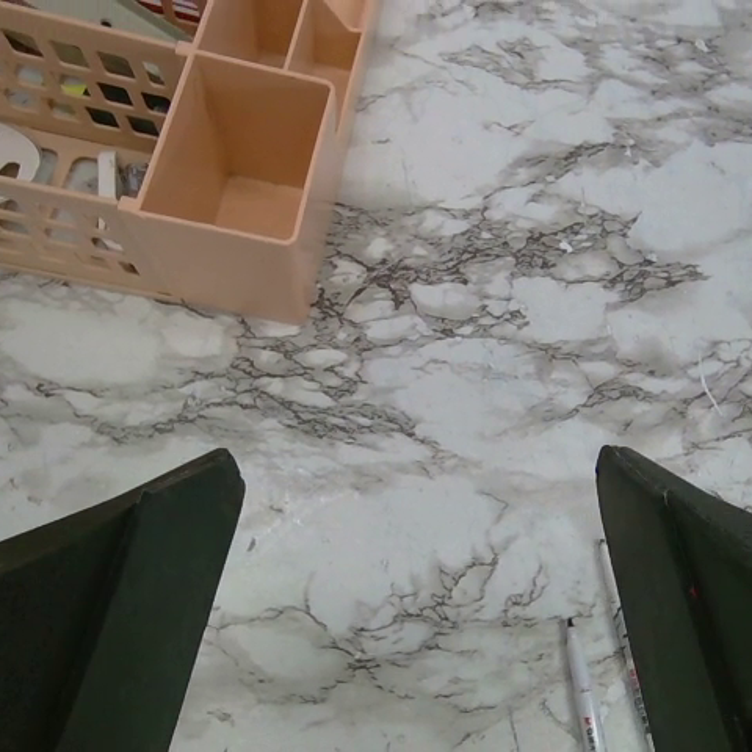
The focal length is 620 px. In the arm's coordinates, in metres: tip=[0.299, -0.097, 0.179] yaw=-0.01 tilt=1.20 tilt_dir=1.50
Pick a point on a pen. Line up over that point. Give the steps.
Pen: pixel (586, 705)
Where the gripper would land: (379, 527)
Gap right in the image ≈ 0.100 m
Gap up in the image ≈ -0.083 m
Image right, in the arm's axes = (cos(yaw), sin(yaw)) = (cos(-0.01), sin(-0.01)) = (1.000, -0.010)
Image up, in the arm's axes = (-sin(yaw), cos(yaw)) = (0.010, 1.000)
Move = gap right * image right + gap up * image up = 0.100 * (1.000, -0.010) + (-0.083) * (0.010, 1.000) = (0.099, -0.084) m
New position = tip + move = (0.299, -0.097) + (0.099, -0.084) = (0.398, -0.181) m
Length of the move = sqrt(0.099^2 + (-0.084)^2) = 0.130 m
Lined up before the move (within 0.02 m)? 0.130 >= 0.02, so no
